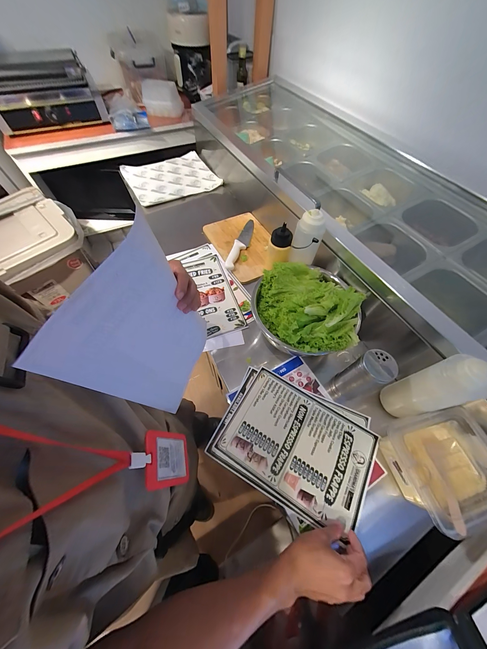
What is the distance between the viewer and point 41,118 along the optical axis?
965 mm

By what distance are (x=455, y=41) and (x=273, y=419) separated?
1.21 metres

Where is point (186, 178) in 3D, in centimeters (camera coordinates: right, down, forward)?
(-25.3, -64.4, 97.9)

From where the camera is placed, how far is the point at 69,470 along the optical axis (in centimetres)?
20.5

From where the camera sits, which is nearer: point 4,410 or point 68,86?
point 4,410

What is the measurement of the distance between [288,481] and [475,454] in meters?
0.34

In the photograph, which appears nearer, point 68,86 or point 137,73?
point 68,86

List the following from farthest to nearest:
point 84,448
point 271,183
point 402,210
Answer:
point 271,183, point 402,210, point 84,448

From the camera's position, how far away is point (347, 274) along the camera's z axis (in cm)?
58.3

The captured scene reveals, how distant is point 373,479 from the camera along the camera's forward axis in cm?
44.0

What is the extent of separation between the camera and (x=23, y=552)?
0.15 metres

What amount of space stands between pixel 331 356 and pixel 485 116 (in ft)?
3.83

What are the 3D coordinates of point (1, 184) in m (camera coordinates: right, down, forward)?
(-1.135, -0.654, 1.037)

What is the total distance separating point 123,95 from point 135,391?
1.67 m

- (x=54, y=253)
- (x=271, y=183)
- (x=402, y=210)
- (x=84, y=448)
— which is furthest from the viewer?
(x=54, y=253)

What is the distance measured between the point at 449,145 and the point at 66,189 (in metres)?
1.94

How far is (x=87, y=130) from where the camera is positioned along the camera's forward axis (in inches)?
41.81

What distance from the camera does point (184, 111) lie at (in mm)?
1236

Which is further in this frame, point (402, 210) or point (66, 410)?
point (402, 210)

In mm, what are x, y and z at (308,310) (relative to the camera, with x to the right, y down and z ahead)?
(141, -29, 477)

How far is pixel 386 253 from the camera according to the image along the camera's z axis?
1.920ft

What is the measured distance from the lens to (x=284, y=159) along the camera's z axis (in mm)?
817

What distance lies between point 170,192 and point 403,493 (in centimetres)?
117.9
